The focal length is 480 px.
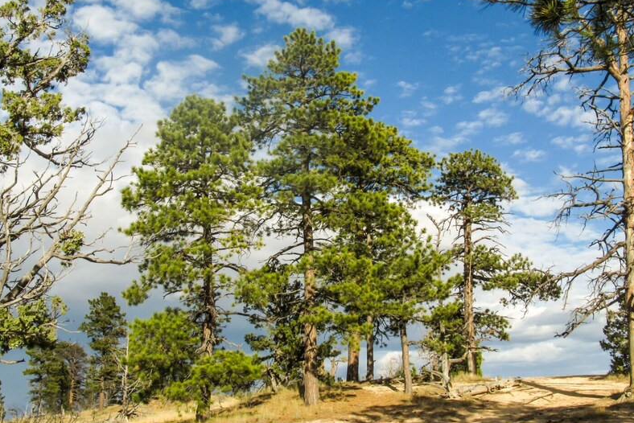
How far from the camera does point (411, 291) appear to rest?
63.2ft

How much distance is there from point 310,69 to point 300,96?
184cm

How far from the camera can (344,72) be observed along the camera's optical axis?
21.4 metres

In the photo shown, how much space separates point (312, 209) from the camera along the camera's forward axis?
811 inches

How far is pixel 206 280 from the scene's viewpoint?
1958 cm

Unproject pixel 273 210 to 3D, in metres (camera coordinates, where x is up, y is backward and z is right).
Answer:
(0.05, -20.23, -1.84)

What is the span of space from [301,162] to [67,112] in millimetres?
9270

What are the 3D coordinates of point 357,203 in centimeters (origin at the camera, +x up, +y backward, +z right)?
(30, -1880, 159)

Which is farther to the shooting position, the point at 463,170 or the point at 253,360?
the point at 463,170

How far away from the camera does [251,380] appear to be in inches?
737

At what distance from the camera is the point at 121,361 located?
17.6m

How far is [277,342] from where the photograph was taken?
20.9 m

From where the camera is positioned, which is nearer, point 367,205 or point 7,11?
point 7,11

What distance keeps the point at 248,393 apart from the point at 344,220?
10597 millimetres

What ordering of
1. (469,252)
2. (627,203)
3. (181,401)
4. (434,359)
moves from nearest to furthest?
(627,203) < (181,401) < (434,359) < (469,252)

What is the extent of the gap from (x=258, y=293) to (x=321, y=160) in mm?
6454

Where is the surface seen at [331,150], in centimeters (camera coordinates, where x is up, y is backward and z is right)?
(256, -2019, 59)

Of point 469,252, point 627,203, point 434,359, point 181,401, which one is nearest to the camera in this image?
point 627,203

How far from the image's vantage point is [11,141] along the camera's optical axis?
12.6 m

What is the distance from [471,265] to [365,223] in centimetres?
998

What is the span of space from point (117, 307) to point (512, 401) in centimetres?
3368

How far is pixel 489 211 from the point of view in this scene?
2659 centimetres

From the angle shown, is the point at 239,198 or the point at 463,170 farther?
the point at 463,170
